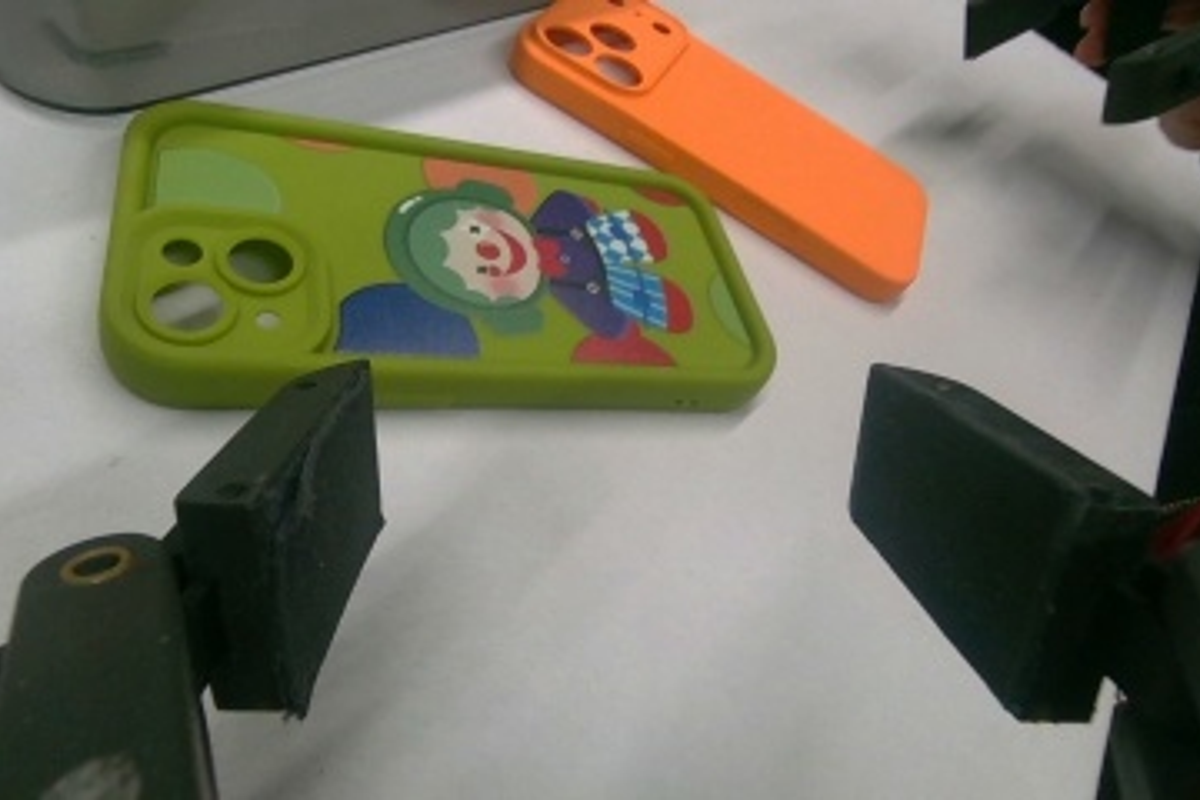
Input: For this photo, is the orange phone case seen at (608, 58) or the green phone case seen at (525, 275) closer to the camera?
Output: green phone case
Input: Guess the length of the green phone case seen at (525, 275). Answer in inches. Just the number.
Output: 6
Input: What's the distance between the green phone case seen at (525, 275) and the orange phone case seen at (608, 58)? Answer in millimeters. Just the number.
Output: 109
